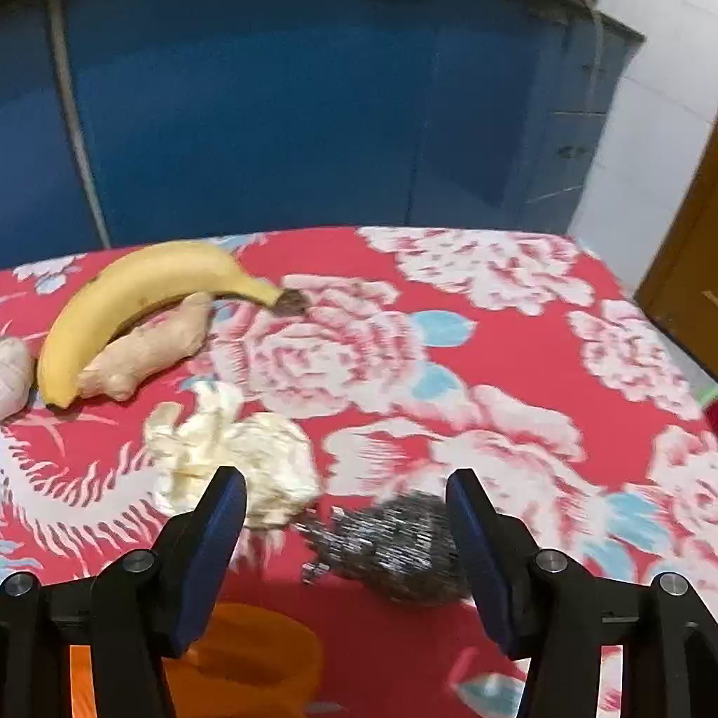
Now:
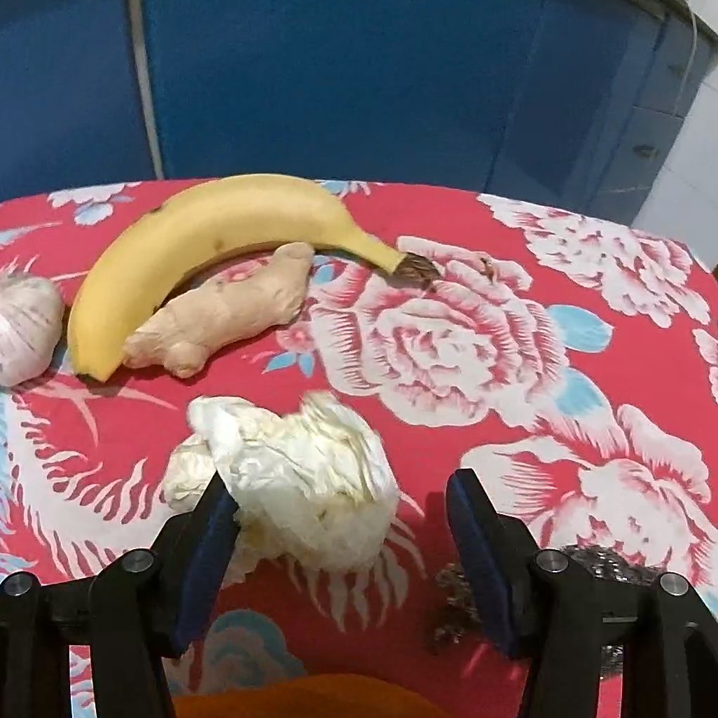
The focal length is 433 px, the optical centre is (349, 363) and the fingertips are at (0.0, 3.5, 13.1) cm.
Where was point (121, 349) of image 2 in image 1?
[75, 384]
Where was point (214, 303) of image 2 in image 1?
[138, 345]
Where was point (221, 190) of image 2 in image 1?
[143, 258]
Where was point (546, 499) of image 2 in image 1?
[398, 466]
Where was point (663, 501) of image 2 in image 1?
[524, 462]
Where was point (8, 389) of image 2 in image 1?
out of view
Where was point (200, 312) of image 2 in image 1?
[128, 352]
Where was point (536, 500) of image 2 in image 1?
[389, 467]
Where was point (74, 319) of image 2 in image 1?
[41, 366]
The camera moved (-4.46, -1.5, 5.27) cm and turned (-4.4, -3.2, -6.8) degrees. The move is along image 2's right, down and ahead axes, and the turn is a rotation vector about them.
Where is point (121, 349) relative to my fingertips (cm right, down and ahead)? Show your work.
Same point in image 1: (75, 384)
Lens distortion: significant, but it mostly cancels in the depth
Without the rotation = (75, 384) rotated by (4.4, 3.2, 6.8) degrees = (109, 320)
Shift in y = 320 - 349 = -29 px
Pixels from centre = 320 - 363 = -43 px
Depth = (focal length × move down - pixels from centre × move ahead) / shift = (433 × (-1.5) - (-43) × 5.27) / (-29) = (-649.5 - (-226.61)) / (-29) = -422.89 / (-29) = 14.6 cm
Right of the camera ≈ -8.5 cm
Down from the camera ≈ -0.5 cm
Offset = (right, down, depth) - fingertips = (-8.5, -0.5, 14.6) - (0.0, 3.5, 13.1) = (-8.5, -4.0, 1.5) cm
Between the fingers? no
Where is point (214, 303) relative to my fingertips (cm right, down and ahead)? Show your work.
Same point in image 1: (138, 345)
Lens distortion: too large to triangulate
Depth by eye ≈ 15.7 cm
Right of the camera ≈ -5.1 cm
Down from the camera ≈ -2.3 cm
Offset = (right, down, depth) - fingertips = (-5.1, -2.3, 15.7) - (0.0, 3.5, 13.1) = (-5.1, -5.8, 2.6) cm
Between the fingers? no
